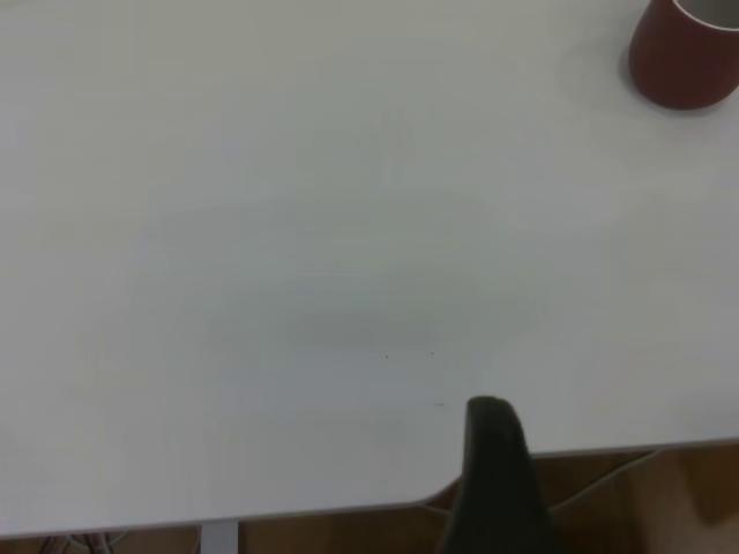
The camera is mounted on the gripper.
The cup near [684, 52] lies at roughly 0.485 m from the camera.
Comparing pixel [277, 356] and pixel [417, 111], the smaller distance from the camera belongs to pixel [277, 356].
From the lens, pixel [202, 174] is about 0.537 m away.
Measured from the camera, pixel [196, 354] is 0.481 m away.
